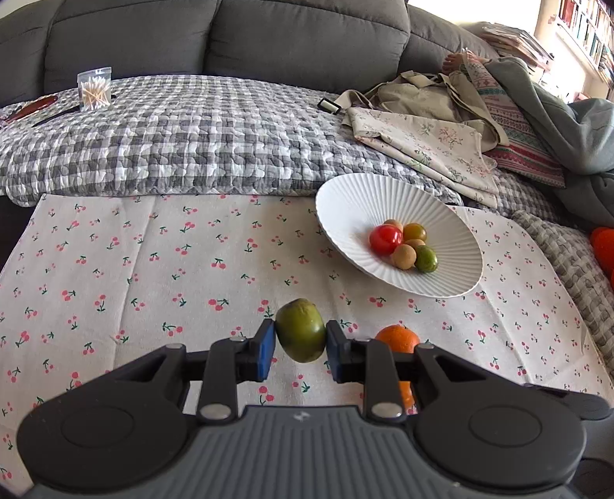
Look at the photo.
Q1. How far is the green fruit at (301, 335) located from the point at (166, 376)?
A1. Looks like 7.8 cm.

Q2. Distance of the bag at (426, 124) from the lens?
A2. It's roughly 56.3 cm from the lens.

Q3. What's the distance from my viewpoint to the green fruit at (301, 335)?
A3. About 13.9 cm from the camera.

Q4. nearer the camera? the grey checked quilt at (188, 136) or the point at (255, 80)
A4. The grey checked quilt at (188, 136), by the look of it.

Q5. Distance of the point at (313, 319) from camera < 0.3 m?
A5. yes

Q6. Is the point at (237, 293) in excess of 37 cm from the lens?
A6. no

